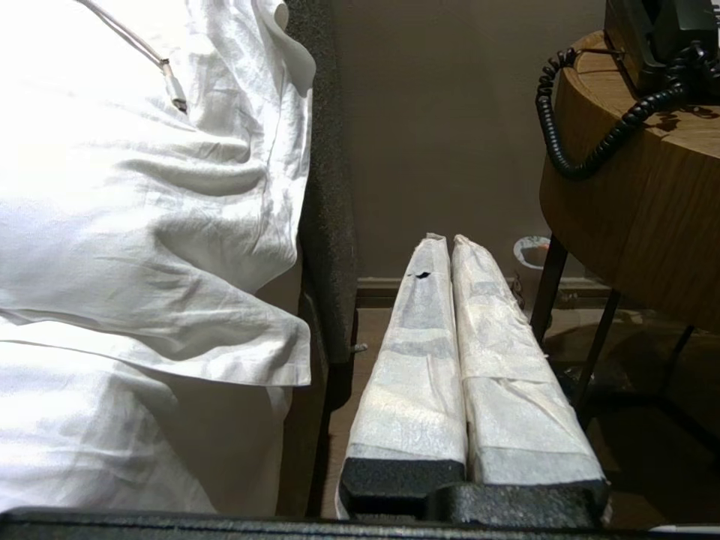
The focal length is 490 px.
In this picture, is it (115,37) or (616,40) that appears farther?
(616,40)

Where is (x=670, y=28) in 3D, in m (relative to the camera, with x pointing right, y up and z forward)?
(0.264, 0.206, 0.384)

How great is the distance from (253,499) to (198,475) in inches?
3.63

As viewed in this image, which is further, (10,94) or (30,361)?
(10,94)

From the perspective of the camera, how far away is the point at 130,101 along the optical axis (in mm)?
348

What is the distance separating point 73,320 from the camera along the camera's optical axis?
0.918ft

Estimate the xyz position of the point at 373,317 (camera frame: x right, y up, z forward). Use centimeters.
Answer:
(3.5, -10.6, 107.0)

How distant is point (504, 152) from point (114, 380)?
2.344 ft

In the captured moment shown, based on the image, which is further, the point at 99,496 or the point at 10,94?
the point at 10,94

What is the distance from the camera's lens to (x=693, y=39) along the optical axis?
14.64 inches

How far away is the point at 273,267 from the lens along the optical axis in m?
0.382

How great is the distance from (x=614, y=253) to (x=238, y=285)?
334 mm

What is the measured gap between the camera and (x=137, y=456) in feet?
0.861

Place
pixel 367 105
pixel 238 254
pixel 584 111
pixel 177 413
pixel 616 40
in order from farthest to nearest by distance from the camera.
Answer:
pixel 367 105
pixel 616 40
pixel 584 111
pixel 238 254
pixel 177 413

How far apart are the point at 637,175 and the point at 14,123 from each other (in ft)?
1.428

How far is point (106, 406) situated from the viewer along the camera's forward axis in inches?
10.05

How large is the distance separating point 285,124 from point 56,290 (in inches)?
9.68

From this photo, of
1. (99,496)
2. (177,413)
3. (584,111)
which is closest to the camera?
(99,496)

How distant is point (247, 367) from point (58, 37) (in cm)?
26.9

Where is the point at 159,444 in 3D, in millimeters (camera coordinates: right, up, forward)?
(-115, -101, 287)

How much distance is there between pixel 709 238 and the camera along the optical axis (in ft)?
1.152

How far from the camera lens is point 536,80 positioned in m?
0.718

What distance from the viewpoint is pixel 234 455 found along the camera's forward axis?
376 mm
